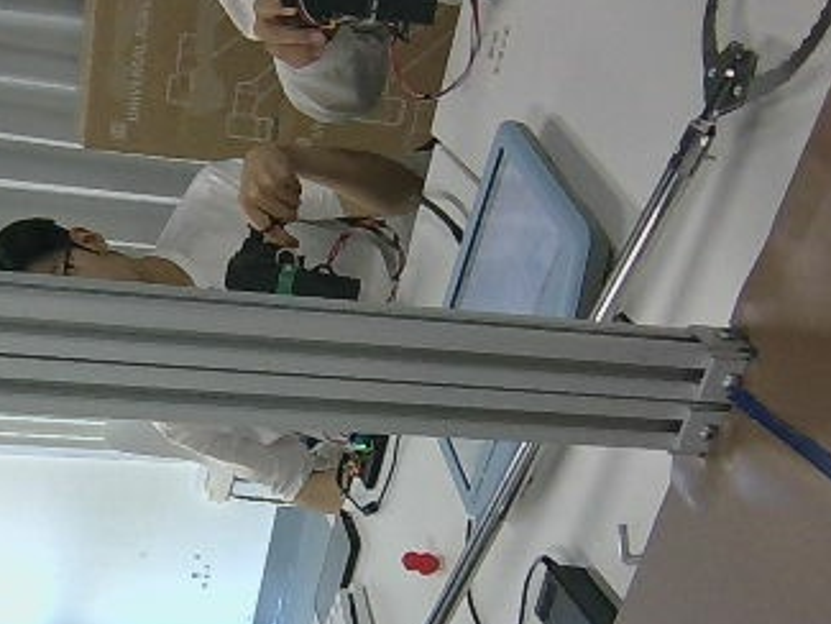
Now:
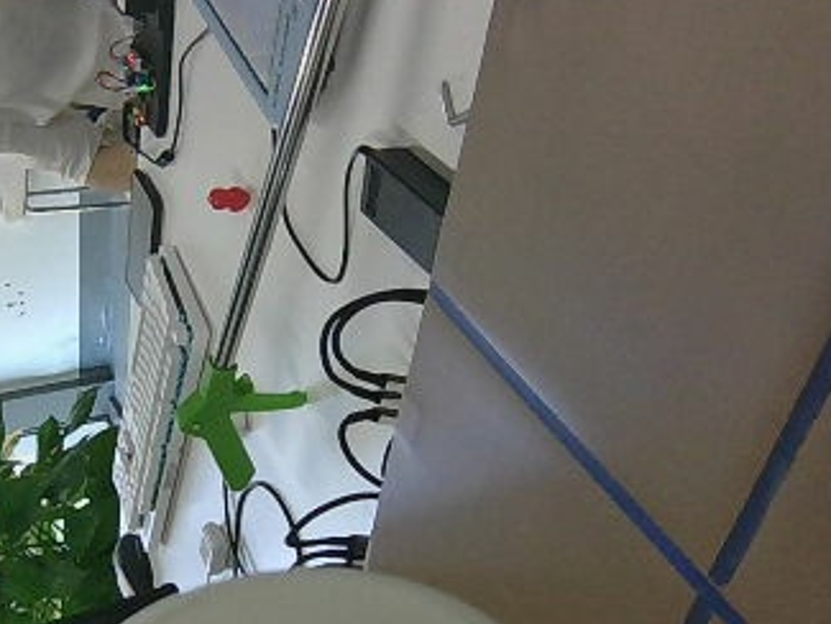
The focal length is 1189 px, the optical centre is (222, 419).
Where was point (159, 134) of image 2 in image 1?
[369, 486]
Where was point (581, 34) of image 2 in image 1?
[730, 545]
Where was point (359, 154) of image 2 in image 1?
[541, 562]
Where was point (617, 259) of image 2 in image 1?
out of view
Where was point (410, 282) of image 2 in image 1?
out of view
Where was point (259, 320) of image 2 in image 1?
out of view
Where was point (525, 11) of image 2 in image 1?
[688, 511]
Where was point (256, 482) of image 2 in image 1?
out of view
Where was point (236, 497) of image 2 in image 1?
out of view
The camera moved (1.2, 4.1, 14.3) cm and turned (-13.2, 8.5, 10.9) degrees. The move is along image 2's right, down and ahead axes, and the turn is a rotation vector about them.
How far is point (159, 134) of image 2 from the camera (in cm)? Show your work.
Same point in image 1: (369, 486)
Lens distortion: small
Corrected for the turn = (369, 486) rotated by (13.2, -8.5, -10.9) degrees = (177, 199)
Shift in y = 199 - 134 = 65 px
Pixels from centre = 199 - 419 = -220 px
Depth = (focal length × move down - pixels from centre × move ahead) / shift = (1189 × 4.1 - (-220) × 14.3) / 65 = (4874.9 - (-3146)) / 65 = 8020.9 / 65 = 123.4 cm
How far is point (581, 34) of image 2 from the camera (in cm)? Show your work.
Same point in image 1: (730, 545)
Lens distortion: small
Corrected for the turn = (730, 545) rotated by (13.2, -8.5, -10.9) degrees = (525, 193)
Shift in y = 193 - 34 = 159 px
Pixels from centre = 193 - 419 = -226 px
Depth = (focal length × move down - pixels from centre × move ahead) / shift = (1189 × 4.1 - (-226) × 14.3) / 159 = (4874.9 - (-3231.8)) / 159 = 8106.7 / 159 = 51.0 cm
